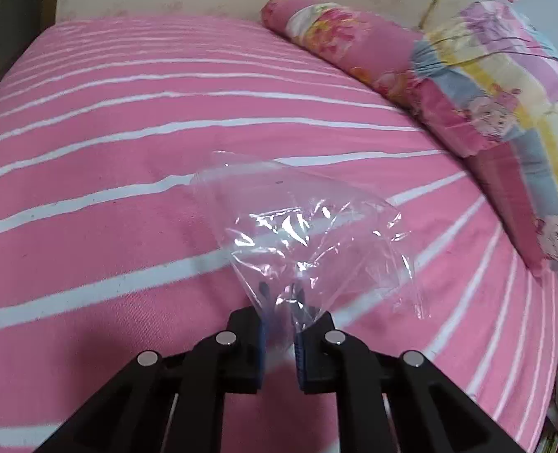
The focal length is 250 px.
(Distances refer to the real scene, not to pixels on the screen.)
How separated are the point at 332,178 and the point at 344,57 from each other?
1.627ft

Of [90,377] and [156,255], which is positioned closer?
[90,377]

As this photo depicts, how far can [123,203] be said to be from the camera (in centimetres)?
16.1

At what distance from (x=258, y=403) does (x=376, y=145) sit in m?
0.345

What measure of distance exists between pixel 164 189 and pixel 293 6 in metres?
0.826

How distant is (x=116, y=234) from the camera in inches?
5.75

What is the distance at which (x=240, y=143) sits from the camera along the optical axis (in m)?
0.240

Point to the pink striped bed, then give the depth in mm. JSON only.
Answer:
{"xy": [75, 155], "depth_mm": 169}

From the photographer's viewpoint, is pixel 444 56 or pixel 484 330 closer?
pixel 484 330

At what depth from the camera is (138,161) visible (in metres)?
0.188

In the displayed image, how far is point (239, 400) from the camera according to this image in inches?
4.57

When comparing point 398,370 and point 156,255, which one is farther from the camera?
point 156,255

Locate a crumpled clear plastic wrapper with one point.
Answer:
(307, 241)

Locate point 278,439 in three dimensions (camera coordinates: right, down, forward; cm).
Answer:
(0.0, 12.0, 10.5)

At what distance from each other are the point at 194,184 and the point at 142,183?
42mm

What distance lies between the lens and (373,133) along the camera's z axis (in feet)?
1.181

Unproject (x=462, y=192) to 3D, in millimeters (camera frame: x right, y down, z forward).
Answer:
(327, -59, 363)

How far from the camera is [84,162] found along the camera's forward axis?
0.552 feet

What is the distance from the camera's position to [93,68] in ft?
0.890

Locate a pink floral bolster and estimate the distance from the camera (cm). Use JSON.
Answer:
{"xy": [340, 35], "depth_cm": 52.0}
